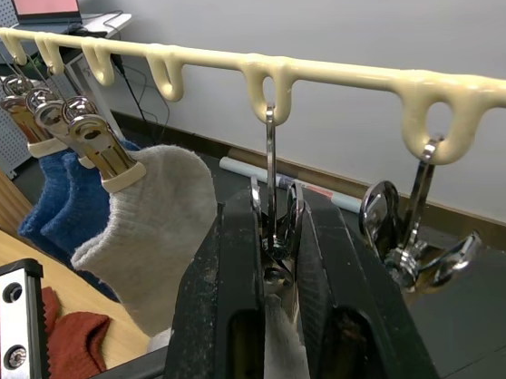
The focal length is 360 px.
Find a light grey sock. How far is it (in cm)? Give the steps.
Position in the image: (162, 215)
Endpoints: (118, 296), (195, 155)
Size in the image = √((195 − 118)² + (296 − 155)²) = 161 px
Actual size ≈ 7.2 cm
Depth = focal length × actual size / size in the image = 360 × 7.2 / 161 = 16.1 cm
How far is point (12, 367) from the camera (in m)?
0.114
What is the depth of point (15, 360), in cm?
11.5
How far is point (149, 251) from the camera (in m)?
0.155
